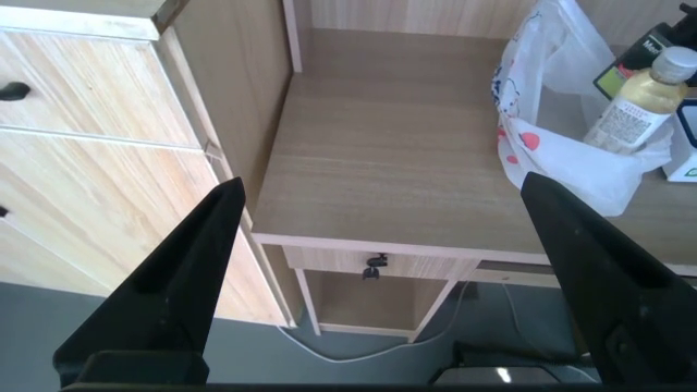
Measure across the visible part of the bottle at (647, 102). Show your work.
Real size ≈ 6.0 cm
Edge pixels: (624, 84), (667, 117)
Size in the image = sqrt((667 - 624)^2 + (117 - 84)^2) = 54 px
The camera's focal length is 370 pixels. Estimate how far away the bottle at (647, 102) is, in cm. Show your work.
Depth = focal length * real size / size in the image = 370 * 6.0 / 54 = 41.1 cm
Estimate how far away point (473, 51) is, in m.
0.678
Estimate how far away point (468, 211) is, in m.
0.477
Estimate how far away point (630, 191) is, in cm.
44.1
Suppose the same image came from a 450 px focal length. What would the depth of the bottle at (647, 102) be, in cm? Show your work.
Depth = focal length * real size / size in the image = 450 * 6.0 / 54 = 50.0 cm
